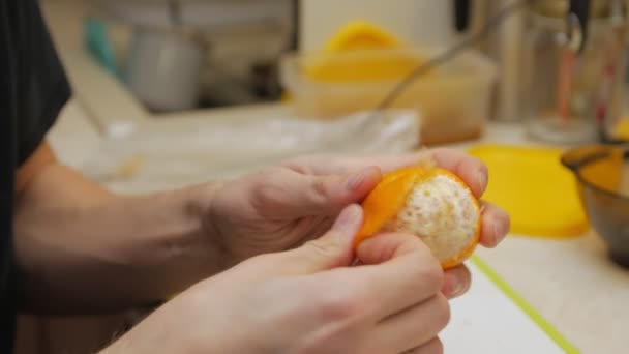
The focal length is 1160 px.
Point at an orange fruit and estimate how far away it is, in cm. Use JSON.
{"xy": [425, 211], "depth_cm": 65.5}
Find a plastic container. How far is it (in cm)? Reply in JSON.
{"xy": [380, 72], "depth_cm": 104.9}
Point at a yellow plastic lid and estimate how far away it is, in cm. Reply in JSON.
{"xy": [533, 189], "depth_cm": 89.4}
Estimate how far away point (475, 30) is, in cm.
106.0
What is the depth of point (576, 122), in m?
1.012
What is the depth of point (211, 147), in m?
0.980
